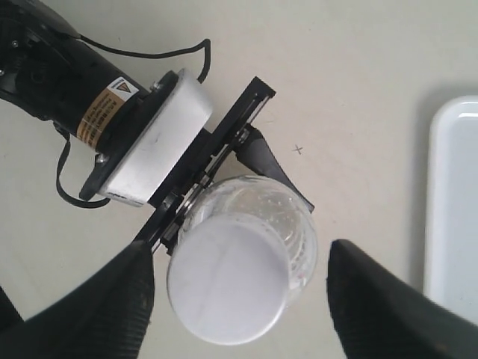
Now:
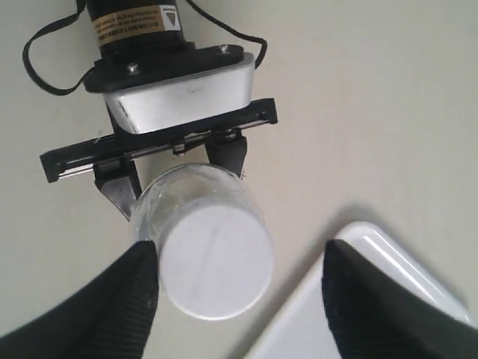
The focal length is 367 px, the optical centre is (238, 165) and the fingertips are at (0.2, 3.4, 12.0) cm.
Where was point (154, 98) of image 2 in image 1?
[131, 169]
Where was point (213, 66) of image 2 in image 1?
[157, 107]
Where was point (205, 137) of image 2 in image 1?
[224, 154]
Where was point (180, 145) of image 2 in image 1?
[203, 178]
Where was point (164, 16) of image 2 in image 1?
[116, 92]
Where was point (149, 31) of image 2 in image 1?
[113, 112]
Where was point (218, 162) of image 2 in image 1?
[249, 166]
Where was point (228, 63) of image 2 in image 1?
[167, 95]
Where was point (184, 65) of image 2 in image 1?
[138, 124]
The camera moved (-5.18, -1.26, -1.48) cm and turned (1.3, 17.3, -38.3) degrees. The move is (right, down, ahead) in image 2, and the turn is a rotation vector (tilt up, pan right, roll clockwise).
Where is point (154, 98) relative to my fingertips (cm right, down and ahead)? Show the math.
Same point in image 1: (131, 169)
Lens distortion: small
Without the rotation = (131, 169) rotated by (-1.3, -17.3, 38.3) degrees = (26, 62)
Parallax in x = 26 - 154 = -128 px
Pixels from centre = 26 - 238 = -212 px
Depth = (focal length · move right - pixels from centre · move ahead) / parallax = (367 · (-5.18) - (-212) · (-1.48)) / (-128) = (-1901.06 - 313.76) / (-128) = -2214.82 / (-128) = 17.3 cm
Right of the camera = (x - centre x) · depth / focal length = (154 - 238) · 17.3 / 367 = -4.0 cm
Down from the camera = (y - centre y) · depth / focal length = (98 - 165) · 17.3 / 367 = -3.2 cm
Offset = (right, down, depth) - fingertips = (-4.0, -3.2, 17.3) - (0.2, 3.4, 12.0) = (-4.2, -6.6, 5.3) cm
Would the fingertips close on that exact spot? no
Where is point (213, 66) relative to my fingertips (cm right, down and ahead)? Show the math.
Same point in image 1: (157, 107)
Lens distortion: small
Without the rotation = (157, 107) rotated by (-1.3, -17.3, 38.3) degrees = (97, 31)
Parallax in x = 97 - 213 = -116 px
Pixels from centre = 97 - 238 = -141 px
Depth = (focal length · move right - pixels from centre · move ahead) / parallax = (367 · (-5.18) - (-141) · (-1.48)) / (-116) = (-1901.06 - 208.68) / (-116) = -2109.74 / (-116) = 18.2 cm
Right of the camera = (x - centre x) · depth / focal length = (213 - 238) · 18.2 / 367 = -1.2 cm
Down from the camera = (y - centre y) · depth / focal length = (66 - 165) · 18.2 / 367 = -4.9 cm
Offset = (right, down, depth) - fingertips = (-1.2, -4.9, 18.2) - (0.2, 3.4, 12.0) = (-1.4, -8.3, 6.2) cm
Would the fingertips close on that exact spot? no
